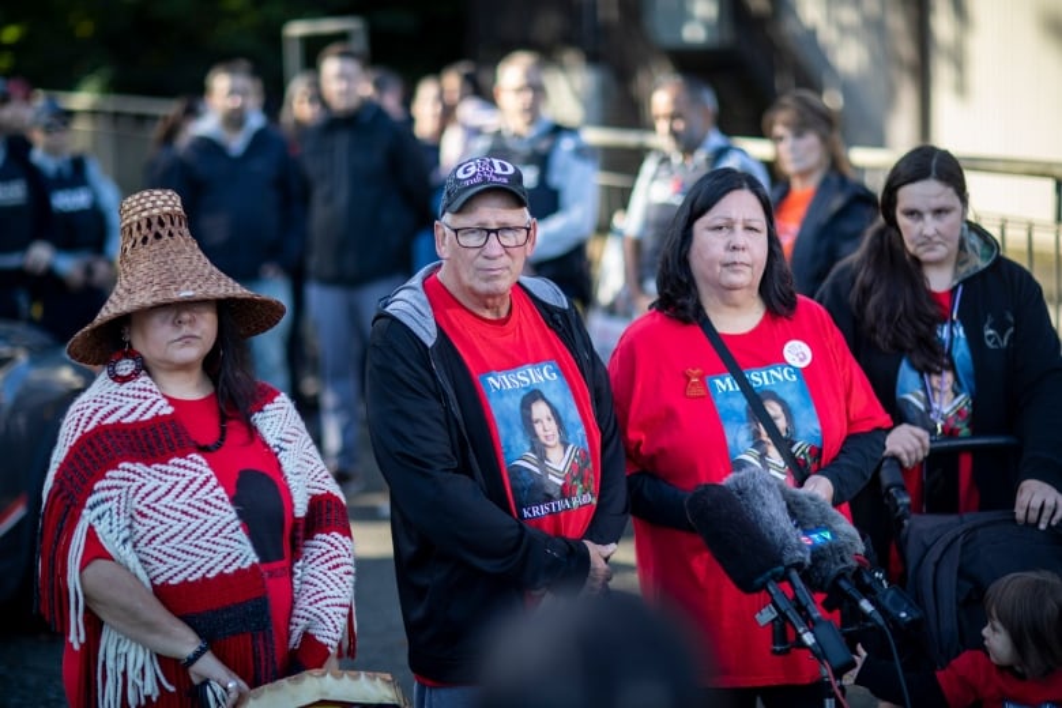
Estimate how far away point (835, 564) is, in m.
6.38
